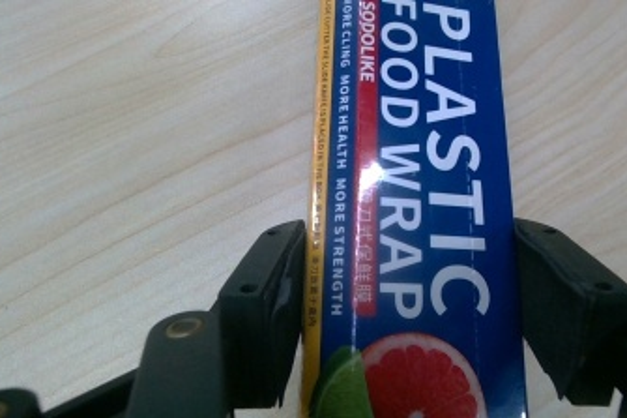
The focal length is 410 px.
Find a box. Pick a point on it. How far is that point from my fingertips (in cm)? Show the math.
Where the fingertips would meet: at (403, 252), depth ~ 11.4 cm
Box: at (414, 381), depth ~ 8.0 cm
Forward = object depth - fingertip depth = 8.0 - 11.4 = -3.4 cm
Right of the fingertips ~ -0.1 cm
Down from the fingertips ~ 2.3 cm
Distance = sqrt(forward**2 + right**2 + down**2) = sqrt((-3.4)**2 + (-0.1)**2 + 2.3**2) = 4.1 cm
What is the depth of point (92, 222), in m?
0.141
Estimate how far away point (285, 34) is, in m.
0.168
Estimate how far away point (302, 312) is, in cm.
8.7
